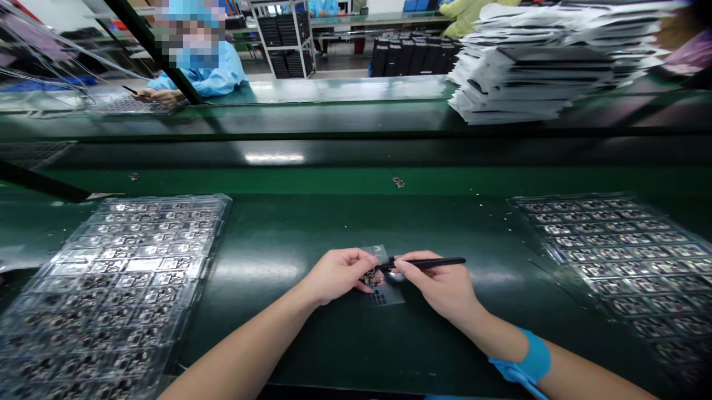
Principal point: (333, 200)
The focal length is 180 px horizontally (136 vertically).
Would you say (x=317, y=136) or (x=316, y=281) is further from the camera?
(x=317, y=136)

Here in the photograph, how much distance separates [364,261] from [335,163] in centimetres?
36.3

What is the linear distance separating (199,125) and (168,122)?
0.472ft

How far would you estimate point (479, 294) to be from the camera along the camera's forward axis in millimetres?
288

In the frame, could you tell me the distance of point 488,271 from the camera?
1.006ft

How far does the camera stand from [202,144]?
0.630 metres

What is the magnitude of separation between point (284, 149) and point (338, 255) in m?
0.478

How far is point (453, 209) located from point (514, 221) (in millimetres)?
114

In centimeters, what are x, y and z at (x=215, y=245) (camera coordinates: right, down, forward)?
(-23.9, 12.0, 36.0)

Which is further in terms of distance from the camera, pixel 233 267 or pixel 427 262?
pixel 233 267

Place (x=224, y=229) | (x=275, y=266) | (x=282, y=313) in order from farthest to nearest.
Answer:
(x=224, y=229), (x=275, y=266), (x=282, y=313)

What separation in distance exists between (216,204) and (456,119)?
35.27 inches

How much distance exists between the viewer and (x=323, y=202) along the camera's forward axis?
0.411 meters

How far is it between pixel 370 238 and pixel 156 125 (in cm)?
129.6

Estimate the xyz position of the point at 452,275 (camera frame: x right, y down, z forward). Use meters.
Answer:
(0.151, 0.124, 0.223)

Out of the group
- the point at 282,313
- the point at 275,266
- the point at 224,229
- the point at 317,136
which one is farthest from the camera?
the point at 317,136

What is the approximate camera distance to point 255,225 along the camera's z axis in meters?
0.385

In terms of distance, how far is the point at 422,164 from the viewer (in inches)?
19.98

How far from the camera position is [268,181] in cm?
47.0

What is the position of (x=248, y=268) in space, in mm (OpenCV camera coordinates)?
(-156, 164, 324)

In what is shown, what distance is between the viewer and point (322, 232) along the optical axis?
0.362 meters

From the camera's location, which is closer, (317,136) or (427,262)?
(427,262)

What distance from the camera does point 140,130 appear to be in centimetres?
92.7
